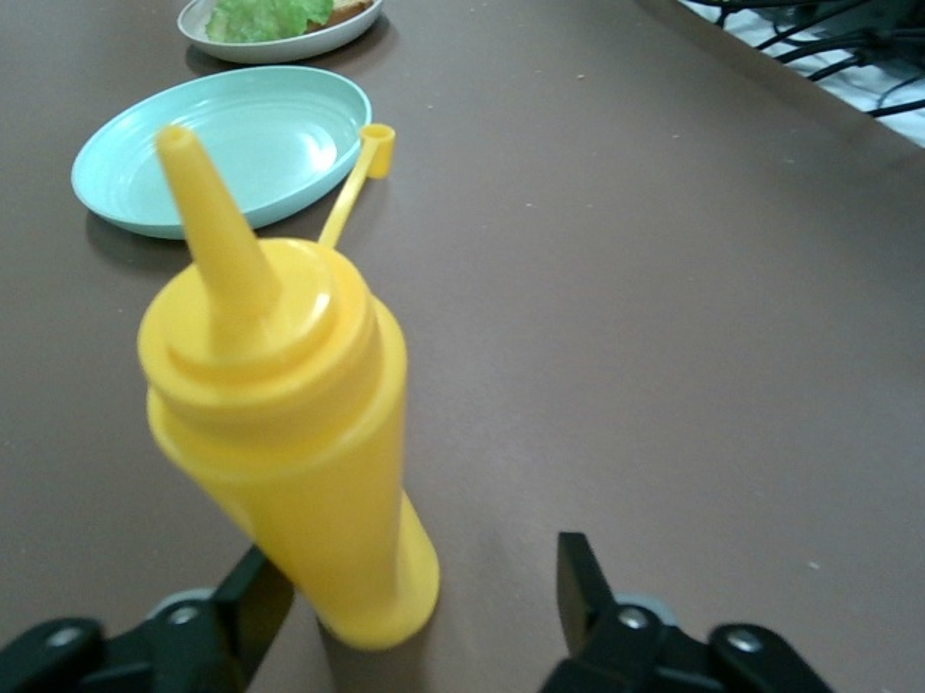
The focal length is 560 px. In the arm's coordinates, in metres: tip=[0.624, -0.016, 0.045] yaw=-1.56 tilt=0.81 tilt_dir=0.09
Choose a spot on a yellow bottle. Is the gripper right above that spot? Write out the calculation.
Yellow bottle: pixel (275, 361)
Where the gripper would land: (429, 552)
Gap right in the picture ~ -0.007 m
Gap up in the picture ~ -0.011 m, ignoring height (the point only appears above the landing spot because of the viewpoint)
Picture right, in the arm's axes = (cos(yaw), sin(yaw)) = (cos(-1.56), sin(-1.56)) = (0.011, -1.000)
Picture up, in the arm's axes = (-sin(yaw), cos(yaw)) = (1.000, 0.011)
Move = gap right * picture right + gap up * picture up = -0.007 * (0.011, -1.000) + (-0.011) * (1.000, 0.011) = (-0.011, 0.007) m
New position = tip + move = (0.624, -0.016) + (-0.011, 0.007) = (0.613, -0.009) m
Distance to move = sqrt((-0.011)**2 + 0.007**2) = 0.013 m
Lined up (within 0.02 m)? 0.013 < 0.02, so yes
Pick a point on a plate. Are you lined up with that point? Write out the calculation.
Plate: pixel (278, 129)
Where the gripper would land: (429, 552)
Gap right in the picture ~ -0.131 m
Gap up in the picture ~ 0.342 m
Picture right, in the arm's axes = (cos(yaw), sin(yaw)) = (cos(-1.56), sin(-1.56)) = (0.011, -1.000)
Picture up, in the arm's axes = (-sin(yaw), cos(yaw)) = (1.000, 0.011)
Move = gap right * picture right + gap up * picture up = -0.131 * (0.011, -1.000) + 0.342 * (1.000, 0.011) = (0.341, 0.135) m
New position = tip + move = (0.624, -0.016) + (0.341, 0.135) = (0.965, 0.119) m
Distance to move = sqrt(0.341**2 + 0.135**2) = 0.367 m
Lined up (within 0.02 m)? 0.367 >= 0.02, so no
